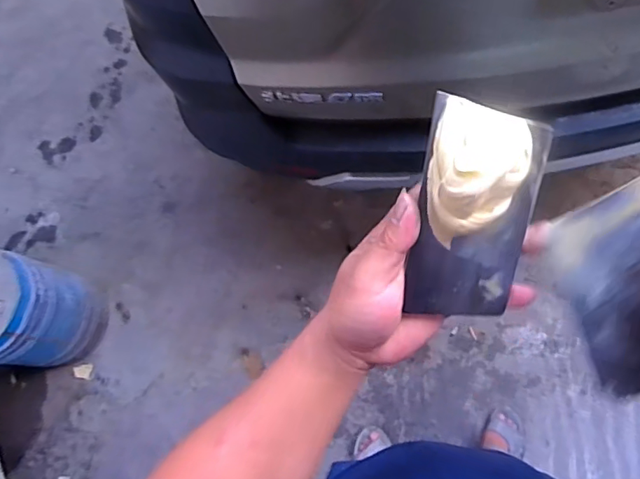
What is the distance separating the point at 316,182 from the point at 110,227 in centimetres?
84.4

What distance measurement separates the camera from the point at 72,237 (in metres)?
1.710

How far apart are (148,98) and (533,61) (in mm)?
1411

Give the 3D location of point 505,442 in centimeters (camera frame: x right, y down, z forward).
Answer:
(45.1, 48.7, 122.0)

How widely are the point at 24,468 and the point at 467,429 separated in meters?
1.160

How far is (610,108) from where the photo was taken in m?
0.809

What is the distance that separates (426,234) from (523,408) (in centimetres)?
121.7

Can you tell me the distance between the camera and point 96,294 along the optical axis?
1598mm

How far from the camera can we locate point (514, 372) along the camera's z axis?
1.376 metres

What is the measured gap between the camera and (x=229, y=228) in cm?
168.3

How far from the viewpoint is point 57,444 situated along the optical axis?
1.543m

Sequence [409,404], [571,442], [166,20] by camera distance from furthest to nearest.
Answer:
[409,404]
[571,442]
[166,20]

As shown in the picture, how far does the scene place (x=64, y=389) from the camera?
1.584 m

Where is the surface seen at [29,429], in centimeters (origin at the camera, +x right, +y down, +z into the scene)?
(-77.3, 51.5, 159.4)

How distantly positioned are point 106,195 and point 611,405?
1.583 meters

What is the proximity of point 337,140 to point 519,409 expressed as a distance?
0.903 meters

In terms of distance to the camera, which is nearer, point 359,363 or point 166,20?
point 359,363

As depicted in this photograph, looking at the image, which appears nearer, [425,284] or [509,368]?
[425,284]

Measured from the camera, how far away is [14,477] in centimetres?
154.1

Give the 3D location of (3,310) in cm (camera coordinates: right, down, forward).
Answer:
(-71.2, 16.0, 134.2)

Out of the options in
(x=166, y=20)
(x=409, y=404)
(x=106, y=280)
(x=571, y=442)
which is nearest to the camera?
(x=166, y=20)

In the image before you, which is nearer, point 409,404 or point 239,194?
point 409,404

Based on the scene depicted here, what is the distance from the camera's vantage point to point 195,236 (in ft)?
5.599
